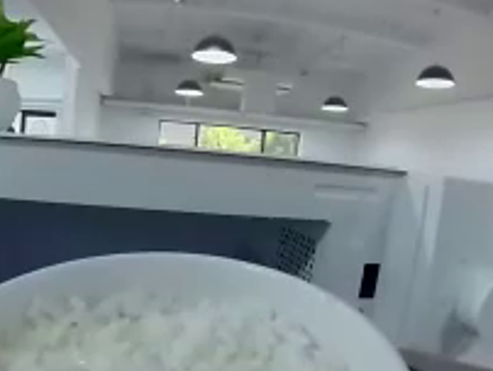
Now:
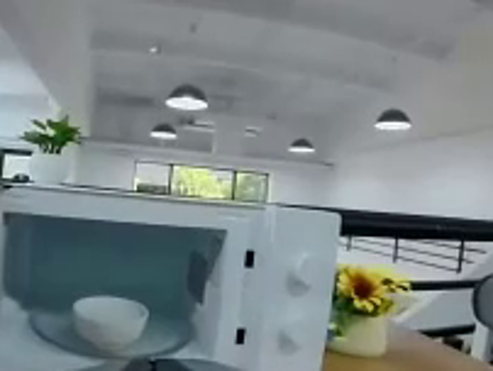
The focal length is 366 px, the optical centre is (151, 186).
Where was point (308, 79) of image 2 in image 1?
[344, 32]
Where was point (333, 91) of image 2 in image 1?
[370, 46]
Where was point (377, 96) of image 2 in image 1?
[417, 52]
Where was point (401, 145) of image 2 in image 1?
[441, 105]
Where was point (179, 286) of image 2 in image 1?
hidden
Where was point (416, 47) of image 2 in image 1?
[460, 0]
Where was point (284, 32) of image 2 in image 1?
out of view
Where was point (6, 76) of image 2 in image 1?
hidden
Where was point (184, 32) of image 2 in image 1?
out of view
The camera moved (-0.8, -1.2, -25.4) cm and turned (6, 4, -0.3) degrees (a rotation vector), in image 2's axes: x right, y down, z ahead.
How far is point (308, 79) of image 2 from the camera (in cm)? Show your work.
Match in image 1: (344, 32)
Lens distortion: too large to triangulate
Depth ≈ 534.2 cm
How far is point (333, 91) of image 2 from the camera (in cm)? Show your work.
Match in image 1: (370, 46)
Lens distortion: too large to triangulate
Depth ≈ 570.5 cm
